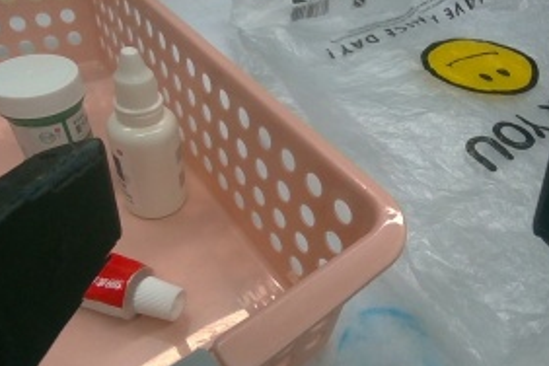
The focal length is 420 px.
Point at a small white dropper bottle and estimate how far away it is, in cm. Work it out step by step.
Pixel: (145, 150)
Edges: (110, 140), (179, 125)
Size in pixels = sqrt((179 - 110)^2 + (140 - 125)^2) = 71 px
True size: about 2.9 cm
Distance = focal length * true size / size in pixels = 420 * 2.9 / 71 = 17.2 cm
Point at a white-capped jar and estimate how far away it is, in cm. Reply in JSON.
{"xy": [39, 96], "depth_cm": 19.1}
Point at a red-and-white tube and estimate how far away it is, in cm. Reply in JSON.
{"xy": [121, 289], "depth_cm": 16.3}
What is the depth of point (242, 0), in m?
0.391
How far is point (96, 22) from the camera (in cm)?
28.7
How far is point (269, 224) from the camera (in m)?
0.184
